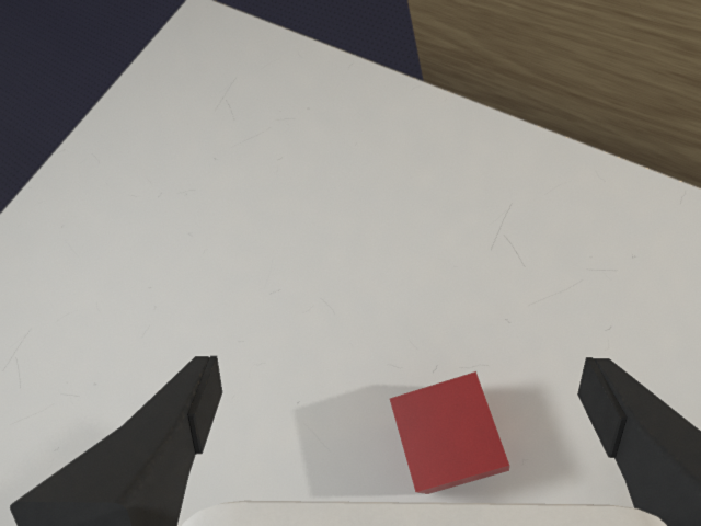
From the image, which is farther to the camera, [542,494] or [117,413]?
[117,413]

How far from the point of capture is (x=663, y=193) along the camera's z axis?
1.127 feet

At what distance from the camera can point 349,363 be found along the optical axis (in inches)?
13.83

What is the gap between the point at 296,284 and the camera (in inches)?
15.04

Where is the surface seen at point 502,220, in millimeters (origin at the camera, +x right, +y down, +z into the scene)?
(98, -27, 363)

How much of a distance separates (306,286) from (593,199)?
0.19 m

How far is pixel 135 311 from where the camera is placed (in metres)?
0.41

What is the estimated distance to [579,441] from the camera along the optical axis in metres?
0.30

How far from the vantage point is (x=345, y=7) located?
1.45 metres

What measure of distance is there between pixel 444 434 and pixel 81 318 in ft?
0.93

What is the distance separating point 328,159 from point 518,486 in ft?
0.82

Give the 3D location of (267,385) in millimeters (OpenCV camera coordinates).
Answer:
(-53, 78, 359)

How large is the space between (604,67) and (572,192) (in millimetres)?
459

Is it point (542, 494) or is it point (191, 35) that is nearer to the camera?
point (542, 494)

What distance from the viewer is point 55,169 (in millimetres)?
483

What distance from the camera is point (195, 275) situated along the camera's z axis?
15.95 inches

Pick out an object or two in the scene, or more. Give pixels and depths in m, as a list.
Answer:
- cube (448,434): 0.276 m

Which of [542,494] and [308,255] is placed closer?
[542,494]
